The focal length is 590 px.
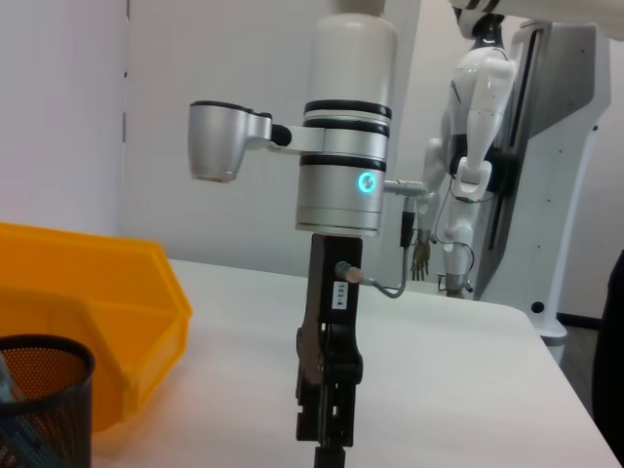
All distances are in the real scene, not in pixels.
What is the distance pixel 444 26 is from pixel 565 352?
60.60 inches

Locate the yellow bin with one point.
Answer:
(89,293)

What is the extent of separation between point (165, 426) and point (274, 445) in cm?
8.8

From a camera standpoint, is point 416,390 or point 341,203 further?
point 416,390

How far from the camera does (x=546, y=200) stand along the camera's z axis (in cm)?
206.8

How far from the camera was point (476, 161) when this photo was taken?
1.93 m

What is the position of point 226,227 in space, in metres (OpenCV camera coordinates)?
(-0.122, -0.014, 0.918)

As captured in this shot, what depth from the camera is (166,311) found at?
0.54 metres

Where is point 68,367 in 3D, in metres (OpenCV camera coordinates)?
(-0.149, 0.082, 0.377)

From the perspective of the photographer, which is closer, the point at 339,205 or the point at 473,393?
the point at 339,205

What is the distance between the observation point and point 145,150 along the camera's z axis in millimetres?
897

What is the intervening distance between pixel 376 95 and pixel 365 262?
61.4cm

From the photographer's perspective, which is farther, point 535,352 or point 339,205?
point 535,352

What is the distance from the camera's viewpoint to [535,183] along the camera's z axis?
2055 millimetres

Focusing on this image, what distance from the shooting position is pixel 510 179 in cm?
206.8

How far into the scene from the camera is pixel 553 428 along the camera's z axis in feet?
1.74

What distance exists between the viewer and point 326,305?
1.073ft

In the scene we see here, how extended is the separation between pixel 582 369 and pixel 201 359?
2354mm
